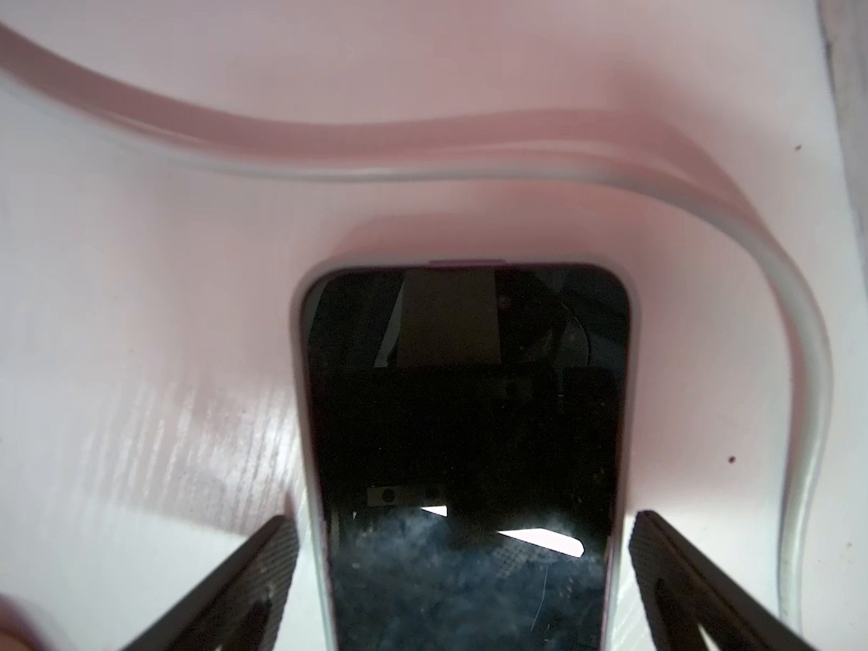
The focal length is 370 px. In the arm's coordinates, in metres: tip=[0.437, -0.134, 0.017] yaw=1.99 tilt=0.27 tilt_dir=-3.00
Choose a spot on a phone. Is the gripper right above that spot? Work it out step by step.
Phone: at (465, 395)
Going straight down, the gripper lands at: (464, 529)
Offset right in the picture ≈ 0.001 m
Offset up in the picture ≈ 0.036 m
Picture right, in the arm's axes = (cos(yaw), sin(yaw)) = (cos(1.99), sin(1.99)) = (-0.407, 0.913)
Picture up, in the arm's axes = (-sin(yaw), cos(yaw)) = (-0.913, -0.407)
Move = offset right * picture right + offset up * picture up = 0.001 * (-0.407, 0.913) + 0.036 * (-0.913, -0.407) = (-0.033, -0.014) m
Goal = tip + move = (0.437, -0.134) + (-0.033, -0.014) = (0.404, -0.148) m
Length of the move = sqrt((-0.033)^2 + (-0.014)^2) = 0.036 m
Lined up (within 0.02 m)? 0.036 >= 0.02, so no
